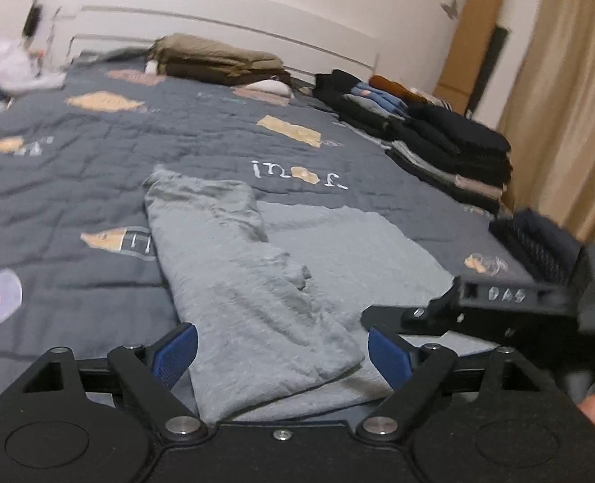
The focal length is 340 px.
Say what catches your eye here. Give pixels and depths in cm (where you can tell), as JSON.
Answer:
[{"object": "light grey garment", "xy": [274, 274], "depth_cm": 28.3}, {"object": "beige curtain", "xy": [580, 85]}, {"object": "dark grey quilt", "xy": [48, 184], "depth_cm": 34.6}]

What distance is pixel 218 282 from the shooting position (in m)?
0.265

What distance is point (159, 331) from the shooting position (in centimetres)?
23.7

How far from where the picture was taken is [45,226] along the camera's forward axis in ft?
0.929

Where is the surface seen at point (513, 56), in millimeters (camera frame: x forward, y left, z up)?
(1554, -1369, 1157)

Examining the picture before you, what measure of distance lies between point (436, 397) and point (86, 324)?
24.1cm

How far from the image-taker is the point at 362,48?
5.983 feet

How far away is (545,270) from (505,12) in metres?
2.044

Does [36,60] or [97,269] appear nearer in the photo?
[97,269]

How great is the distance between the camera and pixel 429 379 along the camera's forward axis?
0.264 feet

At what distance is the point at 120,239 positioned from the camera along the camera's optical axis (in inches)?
12.29

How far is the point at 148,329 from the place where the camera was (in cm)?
23.6

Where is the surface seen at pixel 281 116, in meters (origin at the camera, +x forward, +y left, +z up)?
(1.133, 0.052, 0.439)

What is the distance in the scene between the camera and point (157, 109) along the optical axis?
799mm

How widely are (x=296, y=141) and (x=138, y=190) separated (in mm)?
578

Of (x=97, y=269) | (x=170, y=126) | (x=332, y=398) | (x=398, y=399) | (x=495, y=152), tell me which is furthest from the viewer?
(x=495, y=152)

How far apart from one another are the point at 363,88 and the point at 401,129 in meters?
0.381

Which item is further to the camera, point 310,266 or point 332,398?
point 310,266
